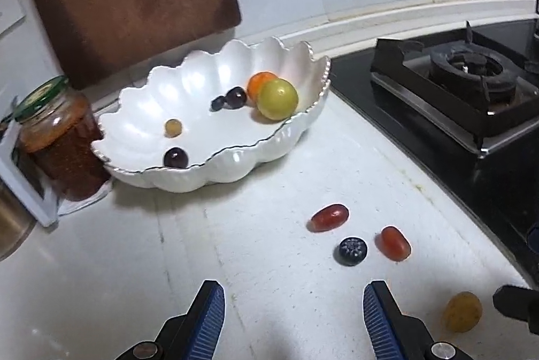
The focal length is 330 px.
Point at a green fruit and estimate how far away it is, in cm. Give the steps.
Pixel: (277, 97)
Edges: (262, 114), (292, 85)
Span in the image = √((292 - 262)² + (114 - 85)²) = 42 px
True span ≈ 4.7 cm
Distance = focal length · true span / span in the image = 330 · 4.7 / 42 = 36.9 cm
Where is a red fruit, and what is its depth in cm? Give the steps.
Pixel: (328, 218)
Edges: (309, 229), (347, 208)
Span in the image = √((347 - 309)² + (229 - 208)²) = 43 px
True span ≈ 3.5 cm
Distance = focal length · true span / span in the image = 330 · 3.5 / 43 = 26.9 cm
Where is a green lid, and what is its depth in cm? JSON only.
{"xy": [37, 99], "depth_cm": 27.0}
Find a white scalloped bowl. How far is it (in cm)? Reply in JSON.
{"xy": [129, 145], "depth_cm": 36.3}
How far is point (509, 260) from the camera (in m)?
0.222
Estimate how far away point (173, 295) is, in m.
0.255
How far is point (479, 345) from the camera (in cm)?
18.6
